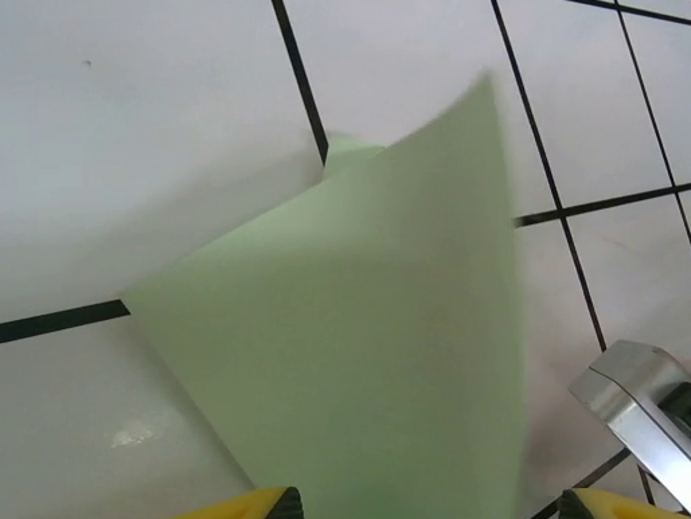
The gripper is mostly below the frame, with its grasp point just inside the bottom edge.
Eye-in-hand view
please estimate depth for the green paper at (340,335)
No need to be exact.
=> 137 millimeters
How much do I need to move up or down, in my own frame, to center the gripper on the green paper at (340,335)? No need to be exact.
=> Up: 8 millimeters
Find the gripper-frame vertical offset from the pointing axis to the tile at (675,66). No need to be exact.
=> Up: 68 millimeters
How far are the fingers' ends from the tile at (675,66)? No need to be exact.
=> 313 millimeters
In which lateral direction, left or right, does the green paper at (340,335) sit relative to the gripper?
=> Left
